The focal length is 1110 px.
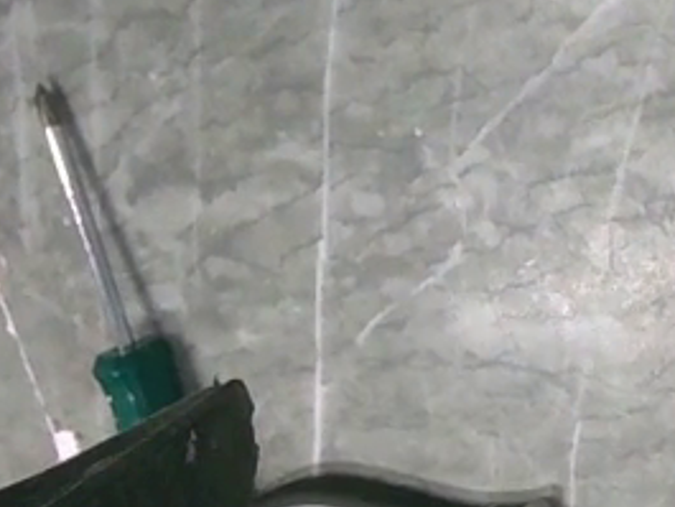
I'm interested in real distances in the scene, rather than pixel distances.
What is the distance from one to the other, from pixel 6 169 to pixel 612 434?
0.197m

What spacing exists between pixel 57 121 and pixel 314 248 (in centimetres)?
8.5

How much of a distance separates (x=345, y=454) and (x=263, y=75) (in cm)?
10.5

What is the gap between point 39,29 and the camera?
318mm

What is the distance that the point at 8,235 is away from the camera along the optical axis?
0.361 m

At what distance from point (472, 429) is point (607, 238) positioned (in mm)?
69

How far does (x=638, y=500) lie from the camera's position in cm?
25.4

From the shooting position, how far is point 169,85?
29.7 cm

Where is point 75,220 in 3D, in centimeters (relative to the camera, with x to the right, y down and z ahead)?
(-6.9, -0.9, 32.7)

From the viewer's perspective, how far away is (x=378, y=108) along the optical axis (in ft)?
0.849

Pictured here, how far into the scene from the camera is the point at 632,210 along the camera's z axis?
0.227 meters

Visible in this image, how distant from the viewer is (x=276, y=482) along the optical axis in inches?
13.06

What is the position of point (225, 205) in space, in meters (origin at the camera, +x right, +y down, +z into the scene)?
(-0.027, -0.012, 0.301)

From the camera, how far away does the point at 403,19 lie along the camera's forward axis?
246 mm

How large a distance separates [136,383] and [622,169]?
16.0cm

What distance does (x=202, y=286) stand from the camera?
318 millimetres

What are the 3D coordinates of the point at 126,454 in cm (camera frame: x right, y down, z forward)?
(-2.1, 2.1, 12.1)

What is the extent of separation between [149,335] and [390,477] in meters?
0.085
